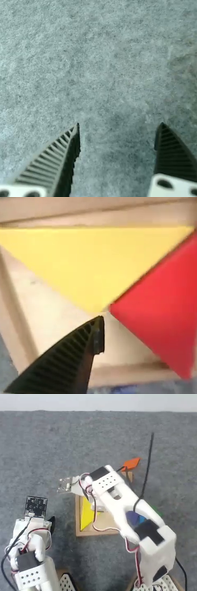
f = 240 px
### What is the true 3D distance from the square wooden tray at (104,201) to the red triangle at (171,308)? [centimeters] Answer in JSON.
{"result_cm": 6.8}

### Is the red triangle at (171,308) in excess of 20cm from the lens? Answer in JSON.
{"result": false}

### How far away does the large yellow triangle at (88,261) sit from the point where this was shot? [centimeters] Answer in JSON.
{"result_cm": 12.1}

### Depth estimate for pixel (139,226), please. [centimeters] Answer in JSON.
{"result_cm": 11.4}

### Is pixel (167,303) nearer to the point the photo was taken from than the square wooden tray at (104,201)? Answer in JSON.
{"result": false}

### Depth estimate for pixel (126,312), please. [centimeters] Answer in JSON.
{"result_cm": 13.2}

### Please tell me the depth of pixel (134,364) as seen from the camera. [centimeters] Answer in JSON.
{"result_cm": 16.2}

